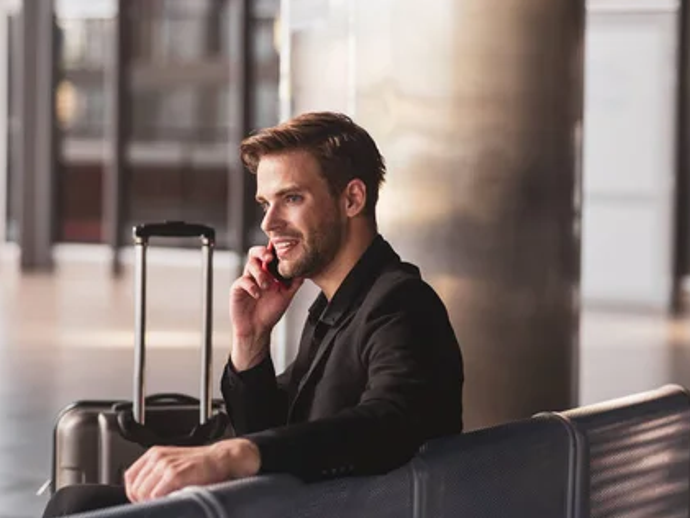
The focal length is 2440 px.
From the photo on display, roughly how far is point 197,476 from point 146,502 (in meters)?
0.33

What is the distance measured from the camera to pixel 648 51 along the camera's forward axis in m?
26.6

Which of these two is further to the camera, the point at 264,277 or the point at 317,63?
the point at 317,63

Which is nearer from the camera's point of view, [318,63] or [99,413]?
[99,413]

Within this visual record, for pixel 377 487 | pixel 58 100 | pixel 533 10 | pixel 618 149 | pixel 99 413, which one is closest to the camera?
pixel 377 487

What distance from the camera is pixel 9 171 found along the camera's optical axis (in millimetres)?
33671

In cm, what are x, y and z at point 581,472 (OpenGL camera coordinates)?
(63, -57, -649)

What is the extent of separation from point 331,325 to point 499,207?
4.41m

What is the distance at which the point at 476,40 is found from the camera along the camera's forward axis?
10.3 metres

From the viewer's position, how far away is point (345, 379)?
19.2ft

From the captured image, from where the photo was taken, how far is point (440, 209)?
10.4m

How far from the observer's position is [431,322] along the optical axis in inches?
224

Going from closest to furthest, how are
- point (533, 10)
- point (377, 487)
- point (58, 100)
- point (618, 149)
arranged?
point (377, 487) < point (533, 10) < point (618, 149) < point (58, 100)

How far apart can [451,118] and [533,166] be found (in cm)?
40

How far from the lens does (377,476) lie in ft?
17.8

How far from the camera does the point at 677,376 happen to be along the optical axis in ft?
57.6

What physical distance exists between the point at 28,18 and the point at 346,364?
2796 cm

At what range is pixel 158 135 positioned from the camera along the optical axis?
34.4 m

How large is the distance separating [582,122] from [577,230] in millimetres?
519

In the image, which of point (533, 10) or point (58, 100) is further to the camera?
point (58, 100)

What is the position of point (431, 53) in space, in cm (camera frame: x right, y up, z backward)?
(37, 87, -1036)

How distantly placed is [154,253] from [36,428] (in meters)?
20.0

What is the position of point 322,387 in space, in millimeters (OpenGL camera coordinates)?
(-56, -312, -5920)
